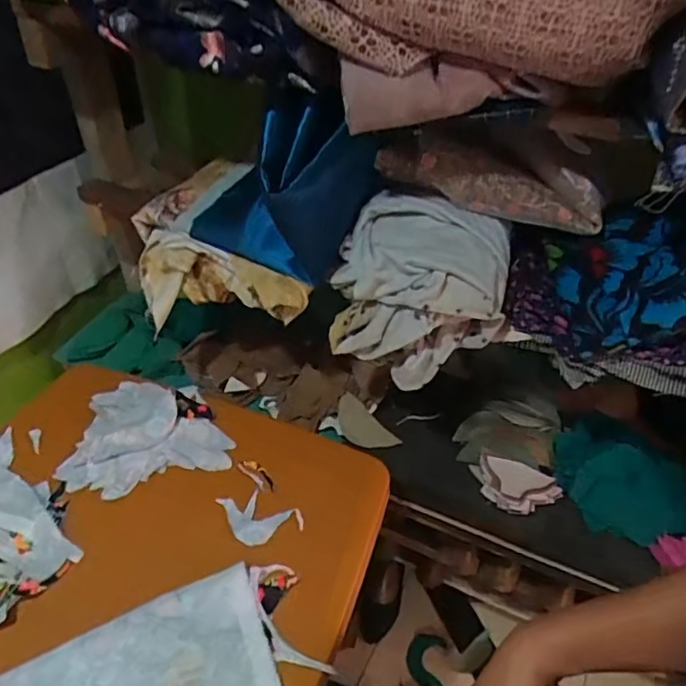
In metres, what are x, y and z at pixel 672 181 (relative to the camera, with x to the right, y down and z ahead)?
(0.267, -0.131, 0.471)

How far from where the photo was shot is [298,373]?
3.075ft

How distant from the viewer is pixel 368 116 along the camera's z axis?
531mm

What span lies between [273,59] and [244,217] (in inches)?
7.37

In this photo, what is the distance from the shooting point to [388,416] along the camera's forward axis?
86.3 cm

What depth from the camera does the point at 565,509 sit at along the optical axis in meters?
0.791

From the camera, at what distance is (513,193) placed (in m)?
0.621

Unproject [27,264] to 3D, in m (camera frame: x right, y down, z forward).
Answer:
(-0.525, -0.130, 0.966)

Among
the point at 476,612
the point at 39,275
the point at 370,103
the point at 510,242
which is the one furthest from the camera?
the point at 476,612

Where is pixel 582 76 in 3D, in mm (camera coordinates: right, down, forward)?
(201, -223, 487)

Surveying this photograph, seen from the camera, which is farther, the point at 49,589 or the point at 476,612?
the point at 476,612

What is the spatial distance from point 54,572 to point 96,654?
115 mm

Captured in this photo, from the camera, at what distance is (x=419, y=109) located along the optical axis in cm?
53.6

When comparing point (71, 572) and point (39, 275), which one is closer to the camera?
point (71, 572)

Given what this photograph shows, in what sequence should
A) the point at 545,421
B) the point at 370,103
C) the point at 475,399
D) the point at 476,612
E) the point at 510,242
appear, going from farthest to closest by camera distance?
the point at 476,612
the point at 475,399
the point at 545,421
the point at 510,242
the point at 370,103

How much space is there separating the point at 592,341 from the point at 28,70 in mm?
782

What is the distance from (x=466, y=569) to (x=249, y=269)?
1.964 feet

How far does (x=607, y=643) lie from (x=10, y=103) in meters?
0.937

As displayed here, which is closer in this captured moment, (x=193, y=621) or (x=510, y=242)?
(x=193, y=621)

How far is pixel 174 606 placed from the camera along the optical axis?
1.752ft

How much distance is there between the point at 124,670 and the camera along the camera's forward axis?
19.45 inches

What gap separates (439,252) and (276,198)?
0.174 meters

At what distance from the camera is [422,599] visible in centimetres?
128.3
